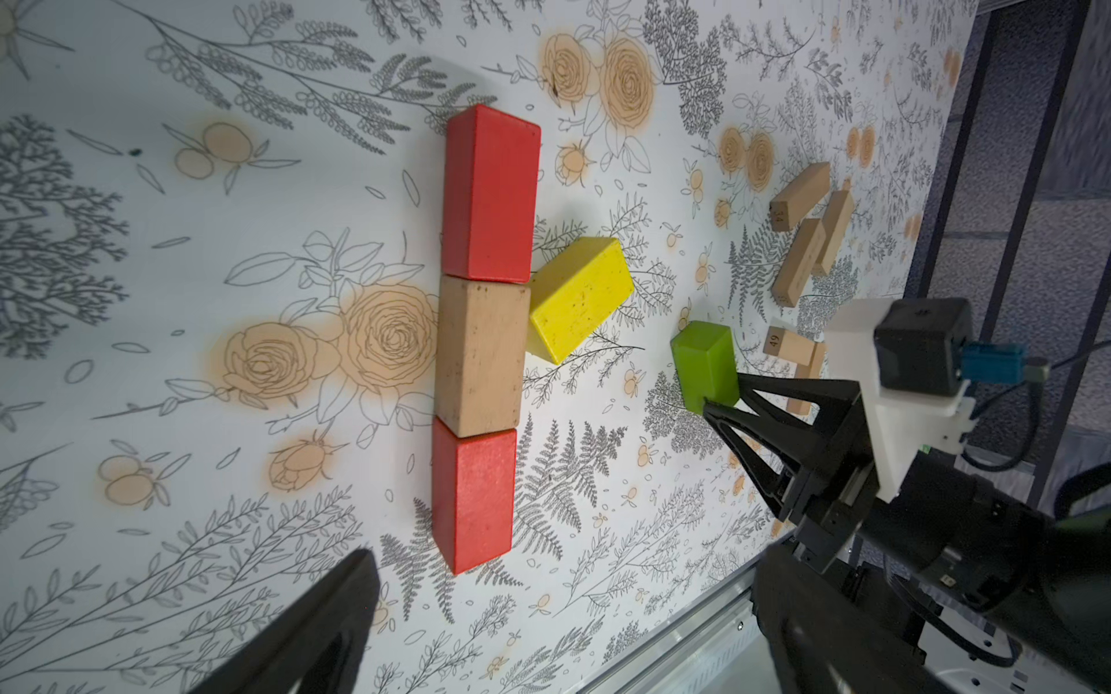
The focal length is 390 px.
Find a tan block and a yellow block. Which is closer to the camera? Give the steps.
Tan block: at (484, 309), depth ≈ 15.3 cm
Yellow block: at (580, 287), depth ≈ 18.0 cm
Comparison: 15.3 < 18.0
Answer: tan block
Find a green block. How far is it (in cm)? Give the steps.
Position in the image: (700, 345)
Edges: (677, 372), (734, 359)
Size in the image = sqrt((734 - 677)^2 + (372 - 359)^2) = 58 px
Physical size ≈ 4.0 cm
Depth = focal length * physical size / size in the image = 390 * 4.0 / 58 = 26.9 cm
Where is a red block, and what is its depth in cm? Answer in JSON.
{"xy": [492, 167], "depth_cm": 14.5}
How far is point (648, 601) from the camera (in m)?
0.329
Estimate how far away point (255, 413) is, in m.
0.140
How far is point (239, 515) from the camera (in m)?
0.143
